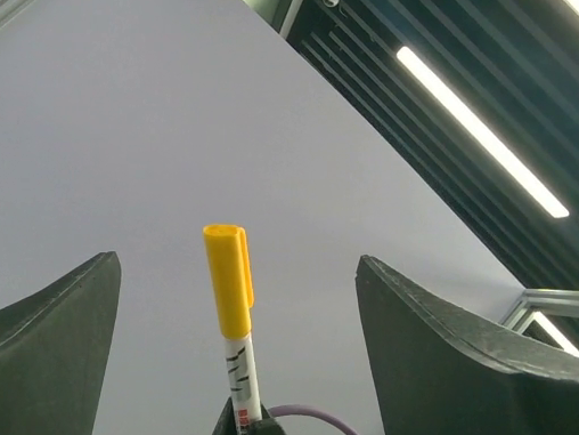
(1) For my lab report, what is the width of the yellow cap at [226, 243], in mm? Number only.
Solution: 12
